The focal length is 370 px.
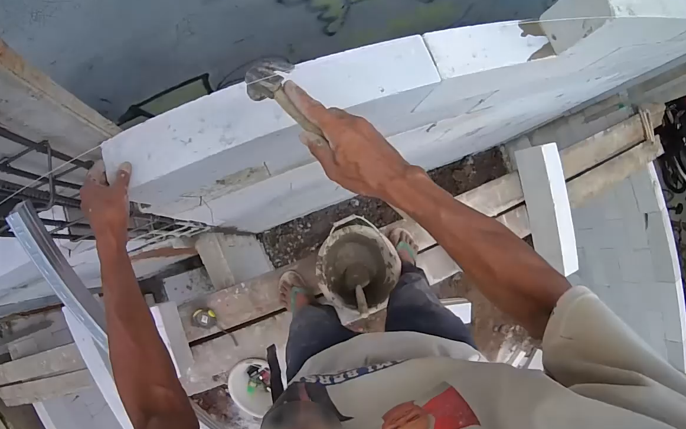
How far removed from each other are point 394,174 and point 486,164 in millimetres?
3468

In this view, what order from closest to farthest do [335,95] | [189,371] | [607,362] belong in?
1. [607,362]
2. [335,95]
3. [189,371]

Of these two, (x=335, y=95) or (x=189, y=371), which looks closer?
(x=335, y=95)

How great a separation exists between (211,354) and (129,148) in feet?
3.526

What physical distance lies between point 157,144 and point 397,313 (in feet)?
1.940

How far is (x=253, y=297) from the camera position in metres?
1.327

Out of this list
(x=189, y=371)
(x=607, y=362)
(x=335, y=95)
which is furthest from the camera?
(x=189, y=371)

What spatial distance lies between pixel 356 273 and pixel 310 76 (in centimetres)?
91.9

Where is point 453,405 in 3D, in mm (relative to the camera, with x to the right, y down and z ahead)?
(89, 162, 266)

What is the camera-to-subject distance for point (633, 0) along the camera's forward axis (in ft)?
1.516

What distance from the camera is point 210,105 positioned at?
0.540m

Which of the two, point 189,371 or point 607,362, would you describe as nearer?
point 607,362

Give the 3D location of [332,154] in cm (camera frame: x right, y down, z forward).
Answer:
(-1.3, -6.9, 42.2)

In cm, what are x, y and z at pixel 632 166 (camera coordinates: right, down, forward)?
(185.3, -29.7, 178.2)

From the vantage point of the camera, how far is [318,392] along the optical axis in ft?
1.153

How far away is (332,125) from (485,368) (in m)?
0.304

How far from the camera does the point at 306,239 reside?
3.017m

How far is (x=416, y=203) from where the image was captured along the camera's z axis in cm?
39.5

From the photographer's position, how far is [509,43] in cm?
62.9

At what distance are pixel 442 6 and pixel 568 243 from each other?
57.42 inches

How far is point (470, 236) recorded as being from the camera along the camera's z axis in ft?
1.242

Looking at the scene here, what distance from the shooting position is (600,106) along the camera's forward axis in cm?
203.2
